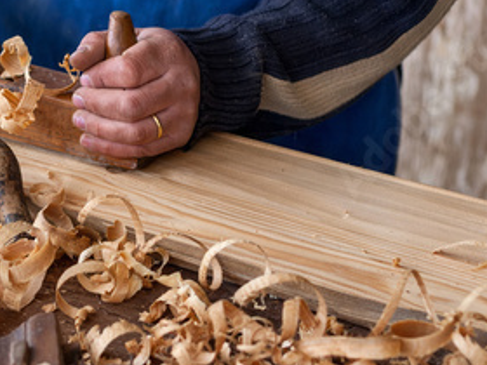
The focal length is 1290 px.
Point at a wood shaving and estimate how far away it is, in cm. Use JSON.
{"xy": [32, 91], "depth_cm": 95.7}
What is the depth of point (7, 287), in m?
0.848
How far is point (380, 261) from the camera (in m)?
0.888
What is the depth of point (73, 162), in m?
0.987
